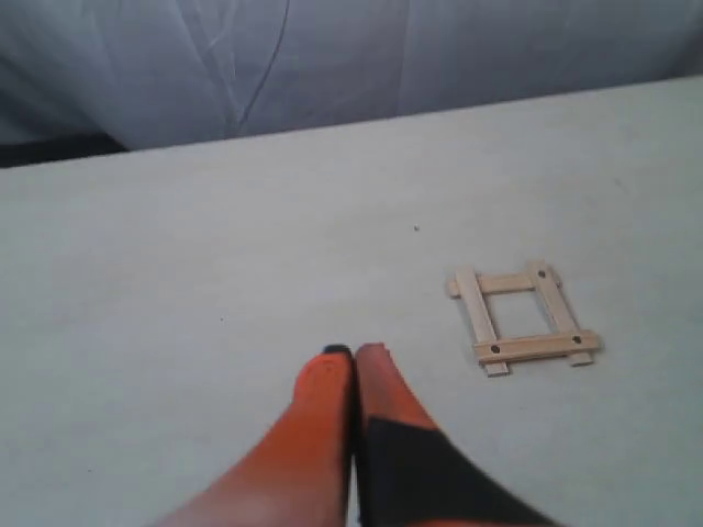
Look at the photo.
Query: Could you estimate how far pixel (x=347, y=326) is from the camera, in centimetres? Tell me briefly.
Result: Estimated at 49.2 cm.
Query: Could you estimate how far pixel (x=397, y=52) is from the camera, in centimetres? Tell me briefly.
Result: Estimated at 79.1 cm.
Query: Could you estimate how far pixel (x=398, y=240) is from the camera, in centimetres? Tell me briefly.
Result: Estimated at 56.8 cm.
